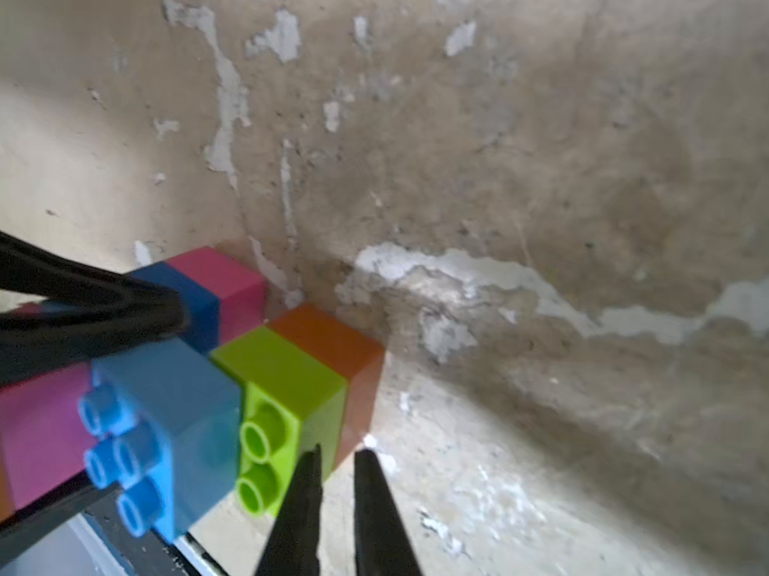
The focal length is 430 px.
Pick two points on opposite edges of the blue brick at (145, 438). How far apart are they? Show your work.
True size ≈ 3.6 cm
Opposite edges: (96, 436), (238, 443)
Apparent size = √((238 - 96)² + (443 - 436)²) = 142 px
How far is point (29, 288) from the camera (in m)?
0.118
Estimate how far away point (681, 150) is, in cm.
7.9
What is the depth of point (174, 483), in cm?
9.3
